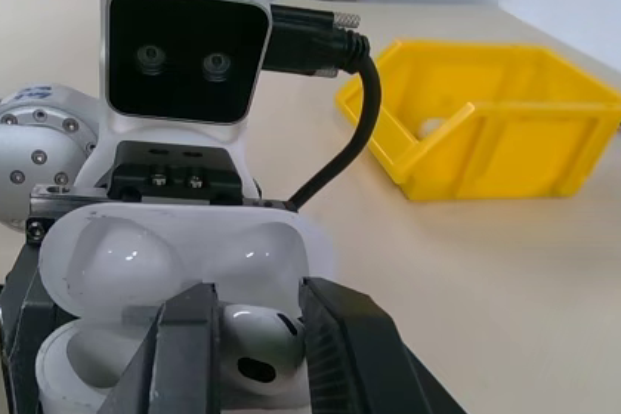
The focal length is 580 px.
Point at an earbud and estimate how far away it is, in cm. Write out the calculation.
Pixel: (262, 343)
Edge pixels: (263, 308), (263, 394)
Size in the image = 394 - 308 = 86 px
True size ≈ 1.5 cm
Depth = focal length × true size / size in the image = 580 × 1.5 / 86 = 10.1 cm
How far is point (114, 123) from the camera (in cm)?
16.7
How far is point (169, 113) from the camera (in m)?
0.164
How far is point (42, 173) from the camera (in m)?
0.214
